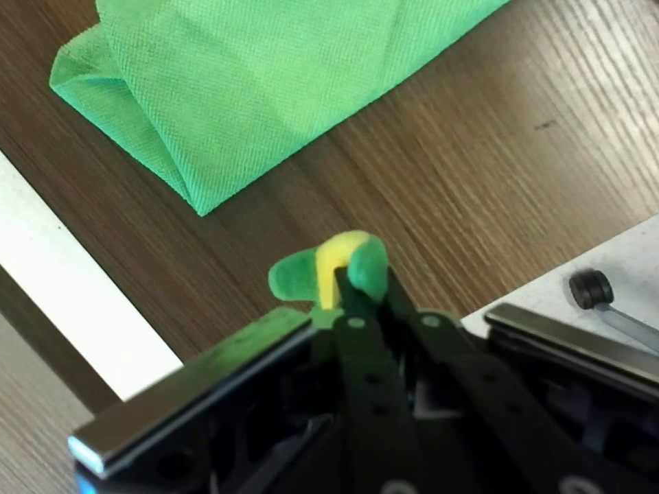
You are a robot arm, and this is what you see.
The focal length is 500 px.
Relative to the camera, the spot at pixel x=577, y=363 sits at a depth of 11.6 centimetres.
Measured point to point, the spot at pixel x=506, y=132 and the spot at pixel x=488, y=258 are 6.6 centimetres apart.
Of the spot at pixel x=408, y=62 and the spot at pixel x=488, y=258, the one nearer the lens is the spot at pixel x=408, y=62.
